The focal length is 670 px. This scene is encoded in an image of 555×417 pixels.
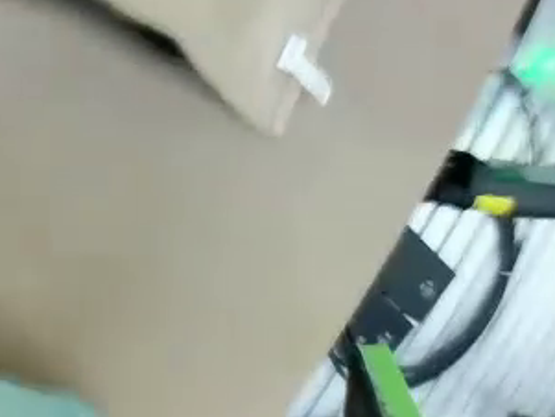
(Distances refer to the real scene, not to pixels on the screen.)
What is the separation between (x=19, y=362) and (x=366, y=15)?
291 millimetres

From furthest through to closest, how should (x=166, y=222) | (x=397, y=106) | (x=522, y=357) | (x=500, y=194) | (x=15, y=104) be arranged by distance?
(x=522, y=357), (x=500, y=194), (x=397, y=106), (x=166, y=222), (x=15, y=104)

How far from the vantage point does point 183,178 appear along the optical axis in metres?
0.371

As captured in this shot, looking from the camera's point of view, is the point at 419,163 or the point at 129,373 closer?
the point at 129,373

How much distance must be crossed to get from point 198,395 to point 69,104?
19.5cm

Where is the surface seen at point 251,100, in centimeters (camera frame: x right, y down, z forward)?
(-1.4, -6.1, 37.7)

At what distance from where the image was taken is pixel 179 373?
39.7 cm

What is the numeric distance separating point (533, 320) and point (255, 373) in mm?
419

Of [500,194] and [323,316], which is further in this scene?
[500,194]

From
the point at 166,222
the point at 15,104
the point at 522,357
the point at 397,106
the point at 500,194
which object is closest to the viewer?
the point at 15,104

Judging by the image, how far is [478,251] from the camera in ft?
2.137

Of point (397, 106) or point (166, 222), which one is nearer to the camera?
point (166, 222)

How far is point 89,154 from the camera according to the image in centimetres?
34.7

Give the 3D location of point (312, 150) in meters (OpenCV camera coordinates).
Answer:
(0.021, -0.035, 0.399)

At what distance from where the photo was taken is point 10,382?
0.335m

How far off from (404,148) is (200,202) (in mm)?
138

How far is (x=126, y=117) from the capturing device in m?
0.351

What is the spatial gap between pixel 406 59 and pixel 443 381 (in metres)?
0.392

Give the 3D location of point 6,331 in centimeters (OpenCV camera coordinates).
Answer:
(-15.1, 7.0, 35.0)

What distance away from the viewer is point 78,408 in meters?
0.373

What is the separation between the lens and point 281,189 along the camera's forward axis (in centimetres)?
39.5

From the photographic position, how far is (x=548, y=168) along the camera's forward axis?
2.050 feet

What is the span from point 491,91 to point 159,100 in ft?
1.263
